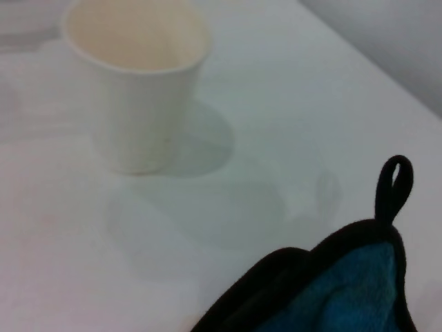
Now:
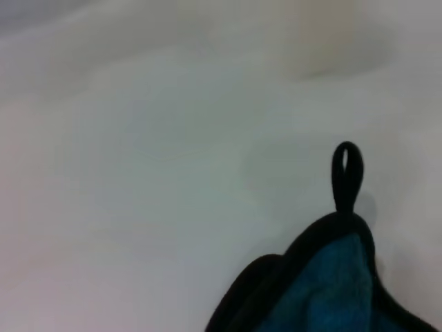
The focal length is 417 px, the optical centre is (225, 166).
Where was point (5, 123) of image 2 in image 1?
out of view
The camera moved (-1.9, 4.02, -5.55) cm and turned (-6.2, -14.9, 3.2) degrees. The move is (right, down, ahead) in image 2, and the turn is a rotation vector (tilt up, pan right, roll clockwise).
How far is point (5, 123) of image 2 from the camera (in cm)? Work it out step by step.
Match in image 1: out of view, so can't triangulate
Depth ≈ 26.6 cm
